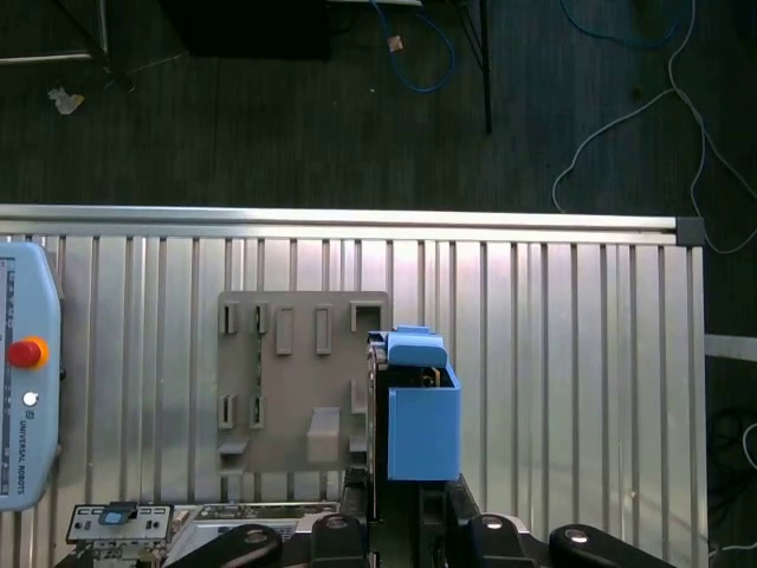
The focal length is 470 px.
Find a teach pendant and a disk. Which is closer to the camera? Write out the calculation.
Teach pendant: pixel (25, 378), depth ≈ 50.9 cm
Disk: pixel (424, 420), depth ≈ 12.2 cm
Compare the depths: 12.2 < 50.9
Closer: disk
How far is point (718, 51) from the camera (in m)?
1.52
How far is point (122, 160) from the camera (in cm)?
136.2
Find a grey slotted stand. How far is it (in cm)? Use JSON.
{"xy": [297, 378], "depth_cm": 56.4}
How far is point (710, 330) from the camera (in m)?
1.48
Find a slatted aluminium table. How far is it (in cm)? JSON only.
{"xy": [567, 354], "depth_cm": 59.7}
